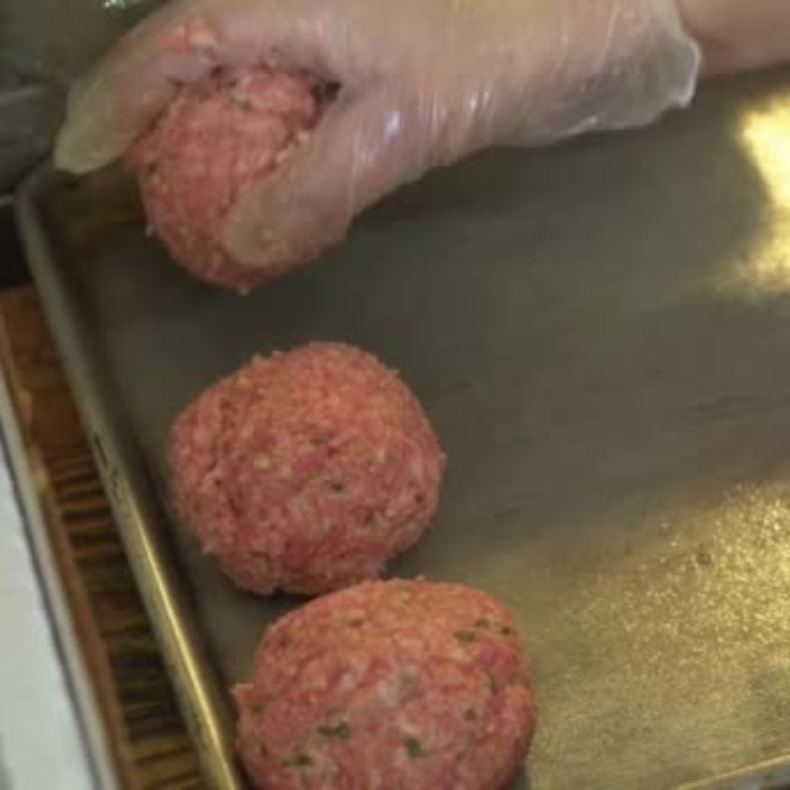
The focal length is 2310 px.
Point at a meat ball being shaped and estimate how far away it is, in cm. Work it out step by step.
Position in the image: (220, 162)
Endpoints: (172, 255), (269, 68)
Size in the image = √((269 - 172)² + (255 - 68)²) = 211 px
Real size ≈ 6.8 cm
Distance = focal length × real size / size in the image = 2310 × 6.8 / 211 = 74.4 cm
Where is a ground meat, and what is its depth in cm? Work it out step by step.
Position in the image: (306, 470)
Endpoints: (174, 493), (440, 446)
Size in the image = √((440 - 174)² + (493 - 446)²) = 270 px
Real size ≈ 8.3 cm
Distance = focal length × real size / size in the image = 2310 × 8.3 / 270 = 71.0 cm
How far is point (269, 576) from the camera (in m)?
0.716
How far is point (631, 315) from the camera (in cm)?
81.0
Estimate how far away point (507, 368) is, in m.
0.792
